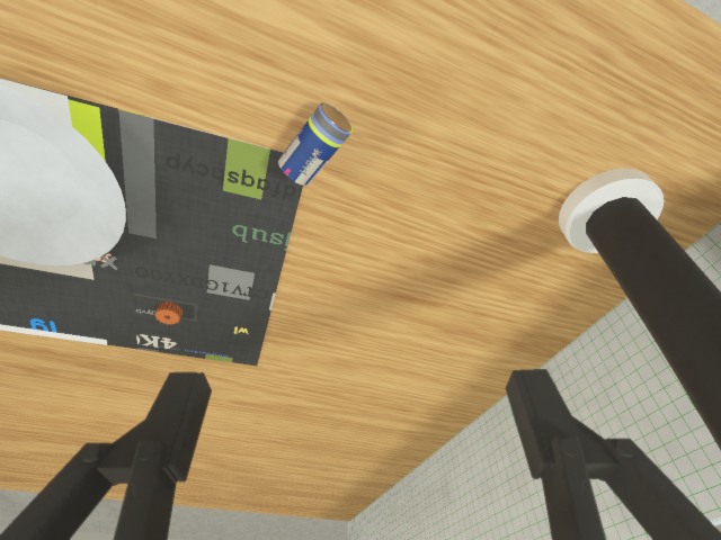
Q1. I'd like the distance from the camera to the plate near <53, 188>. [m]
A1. 0.38 m

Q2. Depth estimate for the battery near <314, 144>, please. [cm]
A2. 33 cm

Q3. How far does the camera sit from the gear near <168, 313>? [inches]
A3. 19 in

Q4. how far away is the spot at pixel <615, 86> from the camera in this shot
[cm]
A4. 34 cm

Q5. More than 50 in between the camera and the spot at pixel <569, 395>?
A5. no

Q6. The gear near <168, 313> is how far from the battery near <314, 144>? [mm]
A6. 291 mm

